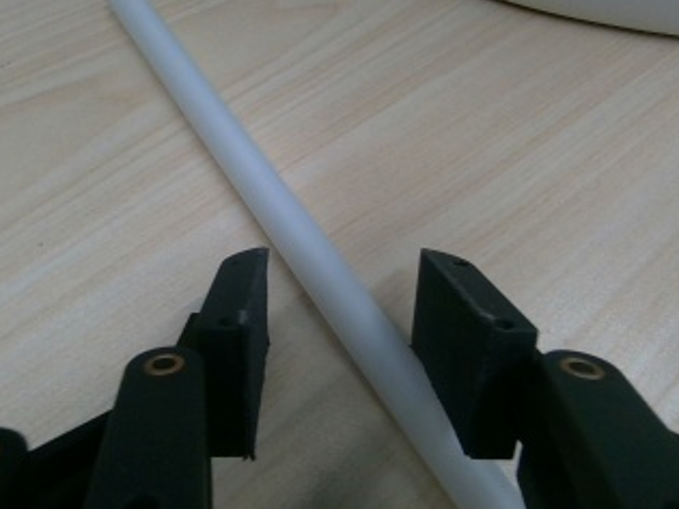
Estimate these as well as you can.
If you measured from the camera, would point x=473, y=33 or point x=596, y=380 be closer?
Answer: point x=596, y=380
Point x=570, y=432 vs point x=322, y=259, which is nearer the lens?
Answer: point x=570, y=432
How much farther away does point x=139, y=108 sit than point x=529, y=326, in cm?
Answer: 6.9 centimetres
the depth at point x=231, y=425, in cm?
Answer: 7.3 centimetres
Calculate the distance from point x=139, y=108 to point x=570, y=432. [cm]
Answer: 13.9 centimetres
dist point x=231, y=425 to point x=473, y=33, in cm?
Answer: 15.7 centimetres
